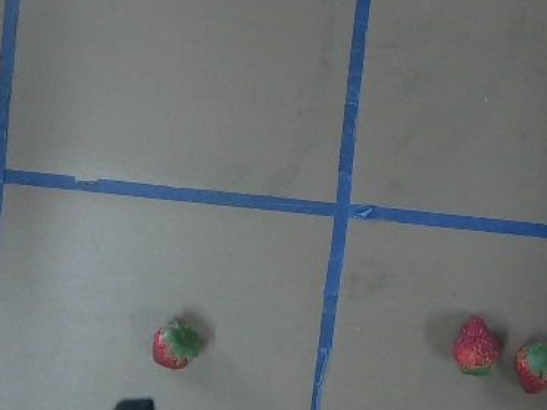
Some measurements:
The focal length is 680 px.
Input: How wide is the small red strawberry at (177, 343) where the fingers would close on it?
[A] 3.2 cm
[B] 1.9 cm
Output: [A] 3.2 cm
